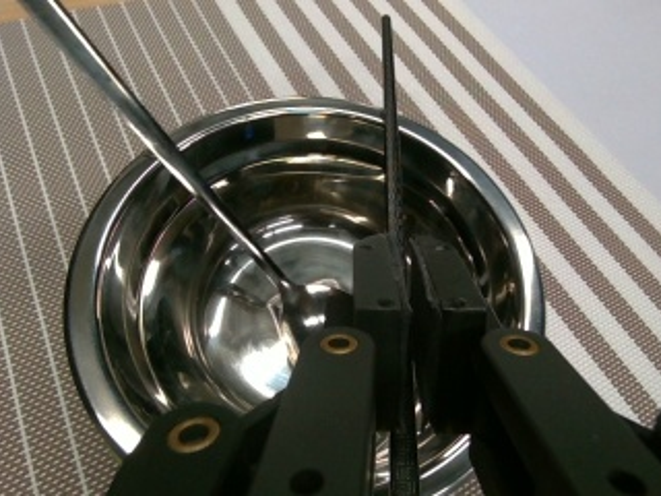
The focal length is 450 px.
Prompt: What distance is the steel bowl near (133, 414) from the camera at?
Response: Approximately 113 mm.

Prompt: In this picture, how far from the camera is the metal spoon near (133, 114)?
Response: 144 mm or so.

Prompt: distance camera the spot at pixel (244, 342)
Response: Around 169 mm.

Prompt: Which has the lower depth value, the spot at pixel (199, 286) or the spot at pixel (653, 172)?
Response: It looks like the spot at pixel (199, 286) is nearer.

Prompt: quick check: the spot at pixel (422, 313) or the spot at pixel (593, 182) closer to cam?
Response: The spot at pixel (422, 313) is closer.

